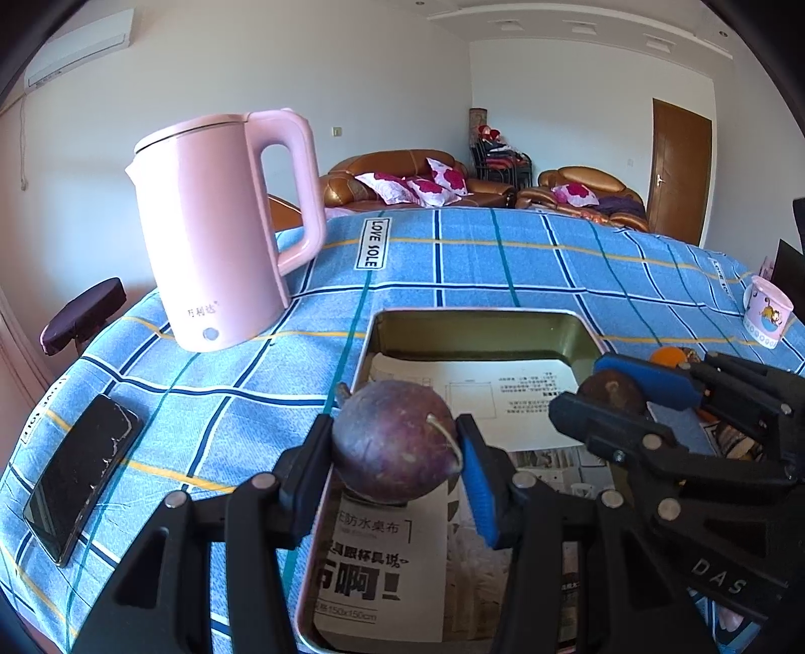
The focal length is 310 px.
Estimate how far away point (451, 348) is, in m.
0.227
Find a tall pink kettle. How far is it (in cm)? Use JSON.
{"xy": [219, 268], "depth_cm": 23.4}
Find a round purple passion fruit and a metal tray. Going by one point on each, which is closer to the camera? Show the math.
Round purple passion fruit: at (395, 441), depth ≈ 9.2 cm
Metal tray: at (415, 334), depth ≈ 22.2 cm
Depths: 9.2 < 22.2
Closer: round purple passion fruit
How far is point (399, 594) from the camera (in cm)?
10.2
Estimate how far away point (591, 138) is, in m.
2.622
